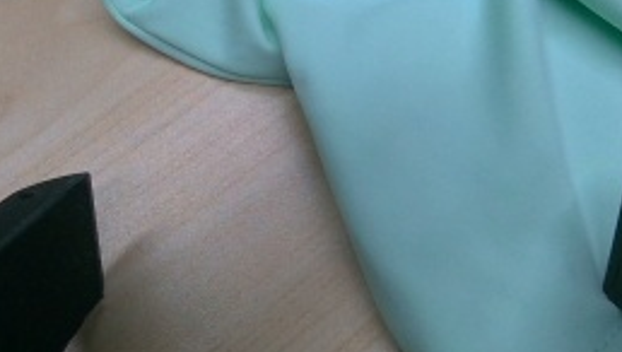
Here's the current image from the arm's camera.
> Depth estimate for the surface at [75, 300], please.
Roughly 7.4 centimetres.
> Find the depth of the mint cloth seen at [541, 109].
Roughly 11.3 centimetres.
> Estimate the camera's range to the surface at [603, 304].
Roughly 9.0 centimetres.
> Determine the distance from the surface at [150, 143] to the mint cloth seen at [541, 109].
Roughly 8.4 centimetres.
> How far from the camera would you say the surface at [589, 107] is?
Roughly 11.5 centimetres.
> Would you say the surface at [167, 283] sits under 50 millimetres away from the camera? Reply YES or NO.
NO.
